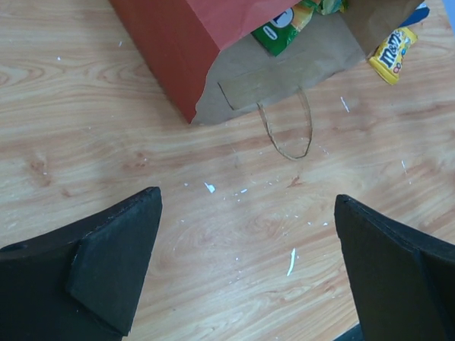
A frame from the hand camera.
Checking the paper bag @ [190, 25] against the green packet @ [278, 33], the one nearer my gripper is the paper bag.
